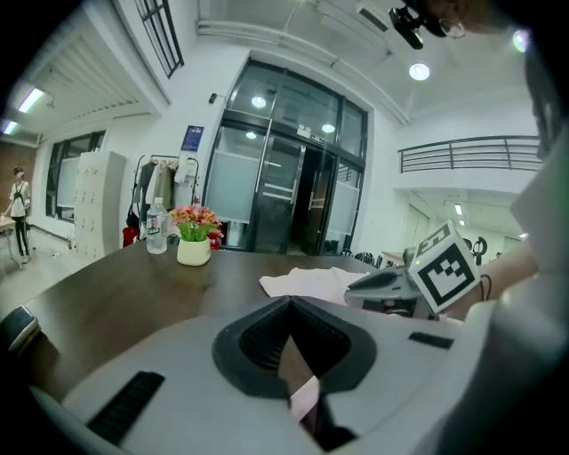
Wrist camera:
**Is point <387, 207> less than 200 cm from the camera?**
No.

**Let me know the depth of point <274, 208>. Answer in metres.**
2.604 m.

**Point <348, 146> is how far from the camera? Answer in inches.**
117.6 in.

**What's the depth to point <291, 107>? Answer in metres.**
2.368 m.

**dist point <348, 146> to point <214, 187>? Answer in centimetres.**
333.1 cm.

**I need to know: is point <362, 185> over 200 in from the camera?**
No.

